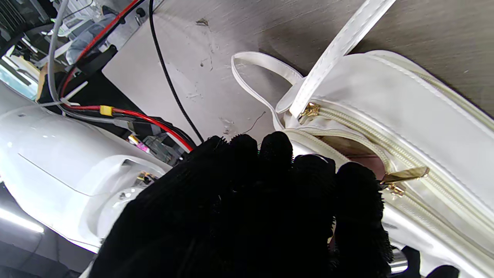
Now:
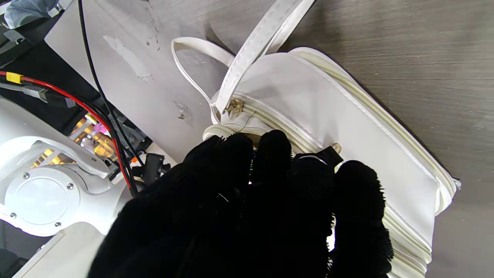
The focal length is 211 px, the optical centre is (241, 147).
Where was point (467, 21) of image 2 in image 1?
out of view
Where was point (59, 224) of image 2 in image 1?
hidden
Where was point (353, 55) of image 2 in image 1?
[436, 54]
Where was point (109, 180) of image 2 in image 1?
hidden
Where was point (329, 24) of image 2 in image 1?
[408, 25]
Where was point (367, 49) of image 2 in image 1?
[454, 46]
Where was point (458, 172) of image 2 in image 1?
out of view
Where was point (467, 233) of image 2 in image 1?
out of view
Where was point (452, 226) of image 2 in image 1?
out of view
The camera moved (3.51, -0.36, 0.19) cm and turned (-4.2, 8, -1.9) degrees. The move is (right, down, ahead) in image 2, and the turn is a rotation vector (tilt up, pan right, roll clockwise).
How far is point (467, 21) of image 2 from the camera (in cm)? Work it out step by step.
Same point in image 1: out of view, so can't triangulate
Depth ≈ 11.1 cm
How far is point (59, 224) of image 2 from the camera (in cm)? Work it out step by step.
Same point in image 1: hidden, so can't triangulate
Depth ≈ 23.8 cm
